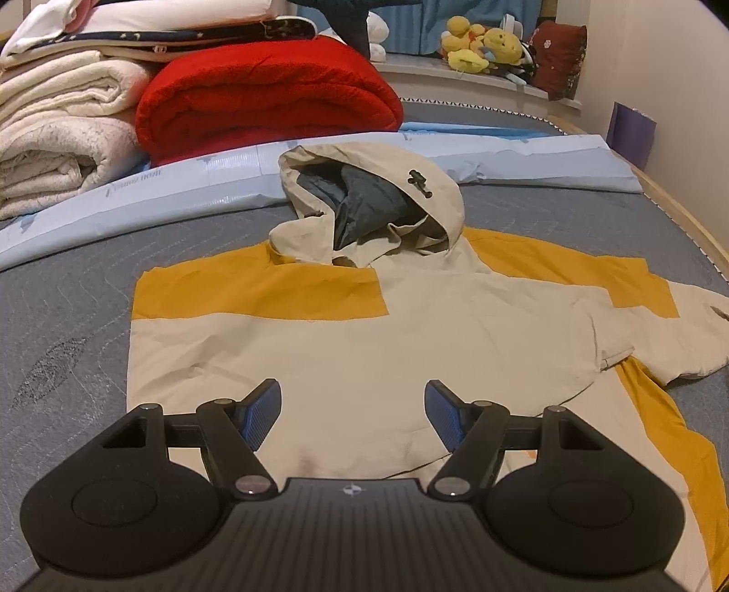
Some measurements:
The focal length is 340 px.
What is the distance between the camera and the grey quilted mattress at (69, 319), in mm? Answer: I'd say 338 mm.
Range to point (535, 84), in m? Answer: It's roughly 1.086 m from the lens.
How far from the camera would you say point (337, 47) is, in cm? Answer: Roughly 59.5 cm.
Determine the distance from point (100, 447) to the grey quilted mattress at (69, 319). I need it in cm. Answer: About 42.9 cm, straight-line.
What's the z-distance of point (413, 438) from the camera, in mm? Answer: It's 261 mm away.
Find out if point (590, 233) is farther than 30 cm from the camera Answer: yes
